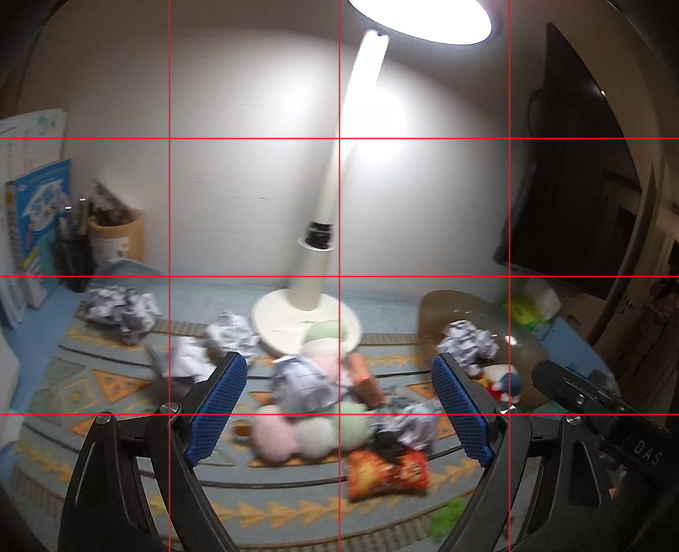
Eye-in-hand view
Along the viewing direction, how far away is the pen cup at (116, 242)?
260 mm
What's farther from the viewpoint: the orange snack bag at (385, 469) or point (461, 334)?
Point (461, 334)
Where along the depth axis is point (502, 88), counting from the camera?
322 mm
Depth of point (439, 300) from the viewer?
427 mm
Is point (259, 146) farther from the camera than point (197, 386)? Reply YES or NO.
YES
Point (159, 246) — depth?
353 mm
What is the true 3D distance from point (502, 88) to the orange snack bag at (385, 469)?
629 mm
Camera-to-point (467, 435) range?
68 mm
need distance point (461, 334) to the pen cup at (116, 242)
531 mm
